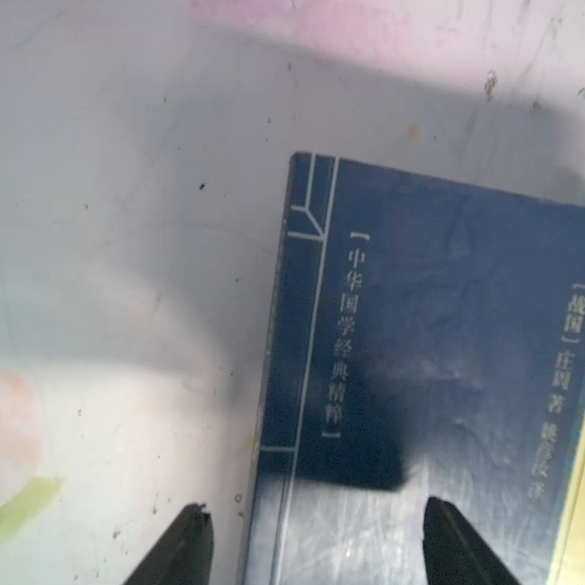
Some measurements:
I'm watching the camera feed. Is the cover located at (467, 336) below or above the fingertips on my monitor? above
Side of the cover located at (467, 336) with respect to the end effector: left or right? right
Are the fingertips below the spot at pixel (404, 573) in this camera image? no
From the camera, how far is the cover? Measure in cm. 9.9cm
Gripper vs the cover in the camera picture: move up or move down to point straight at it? up
